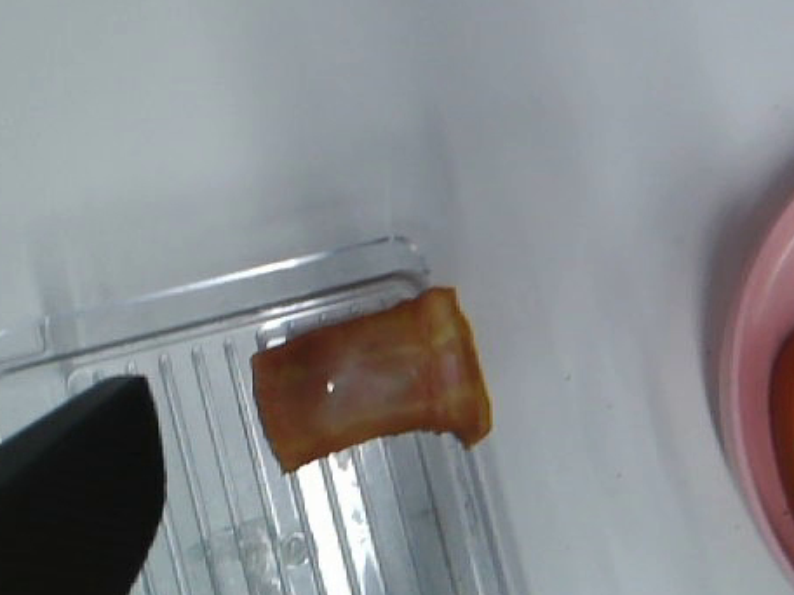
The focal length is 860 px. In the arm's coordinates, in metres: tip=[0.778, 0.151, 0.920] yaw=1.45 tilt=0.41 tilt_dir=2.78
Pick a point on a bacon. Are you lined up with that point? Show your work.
Bacon: pixel (396, 369)
Spot straight below the gripper: (447, 334)
Error right in the picture ≈ -0.014 m
Error up in the picture ≈ -0.019 m
Picture right, in the arm's axes = (cos(yaw), sin(yaw)) = (cos(1.45), sin(1.45)) = (0.121, 0.993)
Picture up, in the arm's axes = (-sin(yaw), cos(yaw)) = (-0.993, 0.121)
Move = error right · picture right + error up · picture up = -0.014 · (0.121, 0.993) + (-0.019) · (-0.993, 0.121) = (0.017, -0.016) m
Target = tip + move = (0.778, 0.151) + (0.017, -0.016) = (0.795, 0.135) m
Distance to move = √(0.017² + (-0.016)²) = 0.023 m
Lined up (within 0.02 m)? 0.023 ≥ 0.02, so no
